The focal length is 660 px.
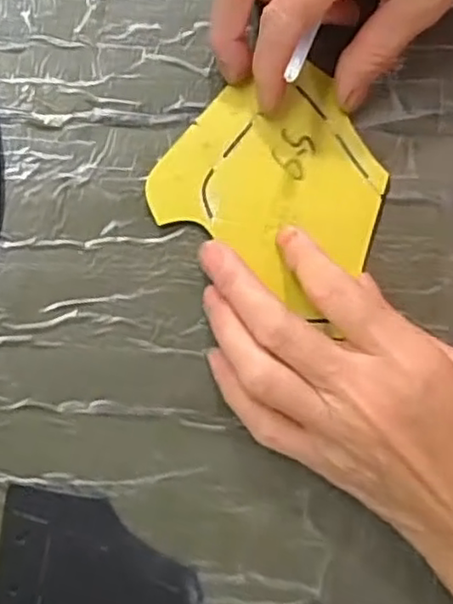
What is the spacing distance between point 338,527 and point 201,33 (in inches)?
9.00

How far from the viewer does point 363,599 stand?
0.328 meters

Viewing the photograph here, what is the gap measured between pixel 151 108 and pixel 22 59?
0.068 m

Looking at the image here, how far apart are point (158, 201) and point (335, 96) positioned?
0.318 feet

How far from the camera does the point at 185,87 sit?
30.7 centimetres

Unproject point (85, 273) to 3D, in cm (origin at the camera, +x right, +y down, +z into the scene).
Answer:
(-6.5, -1.4, 30.5)

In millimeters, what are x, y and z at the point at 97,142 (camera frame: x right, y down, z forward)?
(-61, -76, 302)

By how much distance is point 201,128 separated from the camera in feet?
1.001

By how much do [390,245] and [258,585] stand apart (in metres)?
0.157

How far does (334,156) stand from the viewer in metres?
0.316

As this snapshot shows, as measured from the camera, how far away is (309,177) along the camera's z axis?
31.5 cm

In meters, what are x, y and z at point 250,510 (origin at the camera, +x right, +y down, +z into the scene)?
(0.007, 0.084, 0.318)

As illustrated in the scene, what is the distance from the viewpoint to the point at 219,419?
31.6cm

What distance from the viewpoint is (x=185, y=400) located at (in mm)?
314

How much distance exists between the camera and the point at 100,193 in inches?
11.97

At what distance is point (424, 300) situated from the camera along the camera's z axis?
1.068 feet
